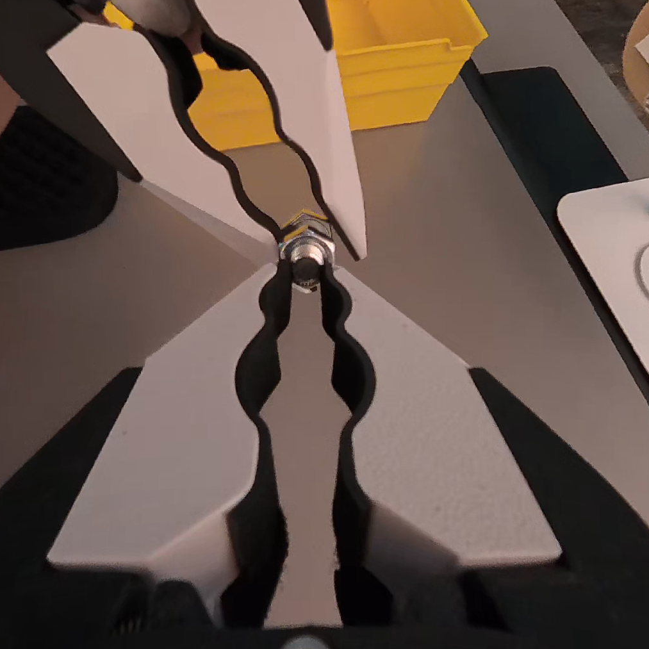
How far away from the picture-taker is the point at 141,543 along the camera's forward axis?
66 mm

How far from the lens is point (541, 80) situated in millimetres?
562

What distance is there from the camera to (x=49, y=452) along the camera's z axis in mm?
78

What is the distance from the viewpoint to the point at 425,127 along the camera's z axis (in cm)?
50.4

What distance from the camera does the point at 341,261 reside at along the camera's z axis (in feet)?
1.398

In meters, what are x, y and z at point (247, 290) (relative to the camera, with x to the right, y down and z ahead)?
(-0.018, -0.008, 0.118)

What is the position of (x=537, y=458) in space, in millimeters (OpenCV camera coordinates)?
(32, 20, 78)

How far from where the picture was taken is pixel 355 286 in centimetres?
11.9

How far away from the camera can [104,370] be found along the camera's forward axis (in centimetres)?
35.7

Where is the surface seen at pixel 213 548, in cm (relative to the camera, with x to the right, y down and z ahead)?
(-1.5, 2.9, 6.8)

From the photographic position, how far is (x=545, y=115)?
0.541 metres

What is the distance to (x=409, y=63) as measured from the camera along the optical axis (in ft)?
1.362
